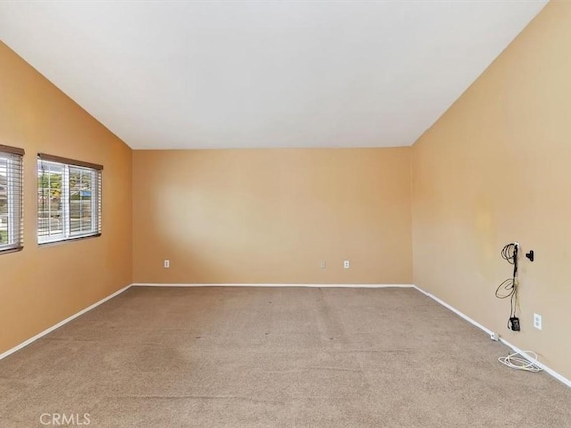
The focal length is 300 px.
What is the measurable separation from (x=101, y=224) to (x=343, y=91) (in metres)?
3.54

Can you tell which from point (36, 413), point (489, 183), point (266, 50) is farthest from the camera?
point (489, 183)

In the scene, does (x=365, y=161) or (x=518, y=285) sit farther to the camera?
(x=365, y=161)

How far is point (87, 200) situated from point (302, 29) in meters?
3.35

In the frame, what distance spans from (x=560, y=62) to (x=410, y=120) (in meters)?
1.80

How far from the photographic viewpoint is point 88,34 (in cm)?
237

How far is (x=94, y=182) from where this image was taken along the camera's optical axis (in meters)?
3.92

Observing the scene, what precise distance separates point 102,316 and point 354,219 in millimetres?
3726

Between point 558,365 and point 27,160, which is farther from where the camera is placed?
point 27,160

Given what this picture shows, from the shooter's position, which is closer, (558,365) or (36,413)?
(36,413)

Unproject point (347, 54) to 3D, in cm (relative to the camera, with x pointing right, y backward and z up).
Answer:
(55, -271, 142)

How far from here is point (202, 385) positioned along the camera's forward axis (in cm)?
214

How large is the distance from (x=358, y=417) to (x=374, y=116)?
329 cm

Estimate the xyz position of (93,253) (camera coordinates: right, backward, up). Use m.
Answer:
(-2.51, -3.82, -0.51)

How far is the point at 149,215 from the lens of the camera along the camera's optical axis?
15.8ft

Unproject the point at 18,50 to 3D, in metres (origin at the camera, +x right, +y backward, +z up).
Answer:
(-2.37, -2.57, 1.45)

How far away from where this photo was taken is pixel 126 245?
4.63 metres

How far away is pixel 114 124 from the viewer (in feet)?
13.0

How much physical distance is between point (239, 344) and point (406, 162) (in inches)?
148

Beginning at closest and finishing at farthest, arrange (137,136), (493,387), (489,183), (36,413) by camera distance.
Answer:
(36,413) → (493,387) → (489,183) → (137,136)

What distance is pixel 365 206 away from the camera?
487 cm

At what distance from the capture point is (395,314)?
144 inches

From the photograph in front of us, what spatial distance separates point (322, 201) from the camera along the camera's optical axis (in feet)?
15.9
